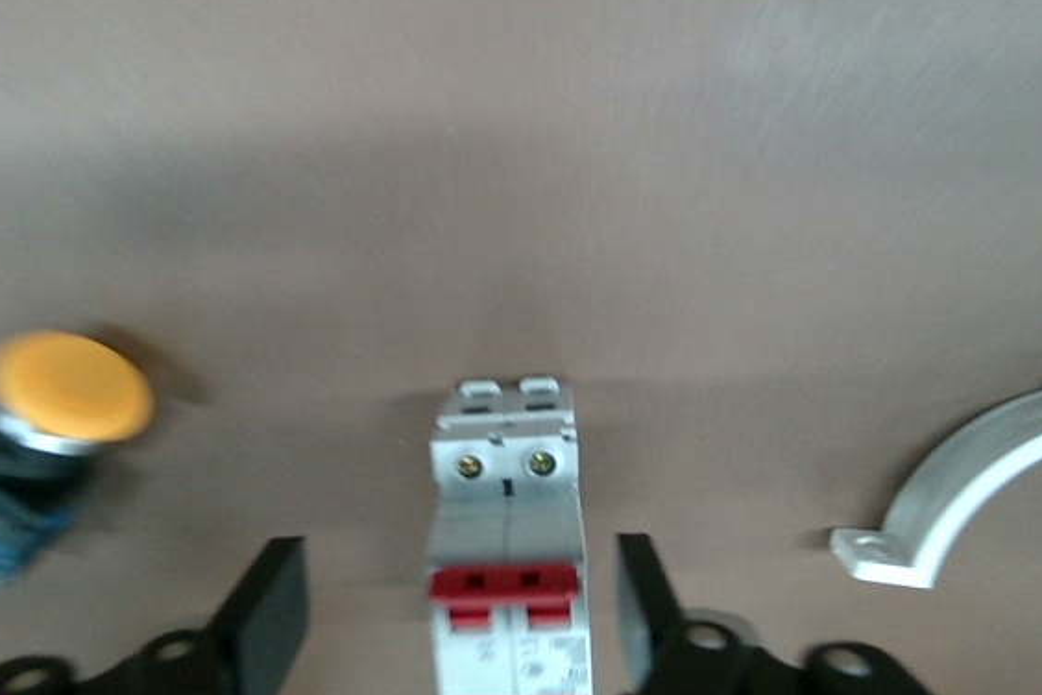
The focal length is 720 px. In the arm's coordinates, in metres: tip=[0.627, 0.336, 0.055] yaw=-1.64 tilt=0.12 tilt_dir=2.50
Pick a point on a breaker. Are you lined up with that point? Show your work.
Breaker: at (508, 596)
Going straight down, the gripper lands at: (459, 562)
Offset right in the image ≈ 0.012 m
Offset up in the image ≈ -0.002 m
Image right, in the arm's axes = (cos(yaw), sin(yaw)) = (cos(-1.64), sin(-1.64)) = (-0.069, -0.998)
Image up, in the arm's axes = (-sin(yaw), cos(yaw)) = (0.998, -0.069)
Move = offset right × image right + offset up × image up = 0.012 × (-0.069, -0.998) + (-0.002) × (0.998, -0.069) = (-0.003, -0.012) m
Target = tip + move = (0.627, 0.336) + (-0.003, -0.012) = (0.624, 0.324) m
Distance to move = √((-0.003)² + (-0.012)²) = 0.012 m
Lined up (within 0.02 m)? 0.012 < 0.02, so yes
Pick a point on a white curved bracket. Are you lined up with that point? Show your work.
White curved bracket: at (1033, 427)
Going straight down, the gripper lands at: (459, 562)
Offset right in the image ≈ 0.158 m
Offset up in the image ≈ 0.014 m
Image right, in the arm's axes = (cos(yaw), sin(yaw)) = (cos(-1.64), sin(-1.64)) = (-0.069, -0.998)
Image up, in the arm's axes = (-sin(yaw), cos(yaw)) = (0.998, -0.069)
Move = offset right × image right + offset up × image up = 0.158 × (-0.069, -0.998) + 0.014 × (0.998, -0.069) = (0.003, -0.159) m
Target = tip + move = (0.627, 0.336) + (0.003, -0.159) = (0.630, 0.177) m
Distance to move = √(0.003² + (-0.159)²) = 0.159 m
Lined up (within 0.02 m)? 0.159 ≥ 0.02, so no
